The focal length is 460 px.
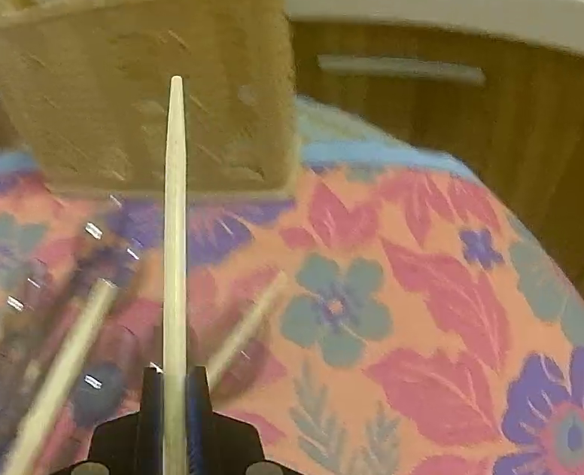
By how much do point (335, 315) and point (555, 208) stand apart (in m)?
0.38

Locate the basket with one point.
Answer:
(103, 86)

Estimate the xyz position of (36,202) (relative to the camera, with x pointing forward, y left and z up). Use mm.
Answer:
(306, 188, 29)

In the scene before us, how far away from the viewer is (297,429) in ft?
0.68

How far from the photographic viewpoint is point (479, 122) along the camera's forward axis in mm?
416

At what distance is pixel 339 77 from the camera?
1.305 feet

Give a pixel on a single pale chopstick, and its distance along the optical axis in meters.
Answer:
[175, 235], 0.135 meters

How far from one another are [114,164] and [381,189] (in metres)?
0.17

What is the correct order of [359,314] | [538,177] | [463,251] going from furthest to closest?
[538,177], [463,251], [359,314]

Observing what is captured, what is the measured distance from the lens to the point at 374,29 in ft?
1.16

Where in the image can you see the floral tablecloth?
(441, 311)

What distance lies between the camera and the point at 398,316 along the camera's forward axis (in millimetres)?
244

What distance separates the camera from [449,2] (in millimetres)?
312

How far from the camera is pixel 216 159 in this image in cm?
27.4

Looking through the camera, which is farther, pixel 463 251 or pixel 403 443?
pixel 463 251

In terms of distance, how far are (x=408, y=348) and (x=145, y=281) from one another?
6.05 inches

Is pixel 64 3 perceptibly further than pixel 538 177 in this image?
No

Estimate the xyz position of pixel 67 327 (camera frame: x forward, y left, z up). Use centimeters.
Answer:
(24.0, 12.8, -5.2)

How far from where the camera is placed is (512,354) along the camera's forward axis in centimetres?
22.8

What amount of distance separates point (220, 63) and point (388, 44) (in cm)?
20.0
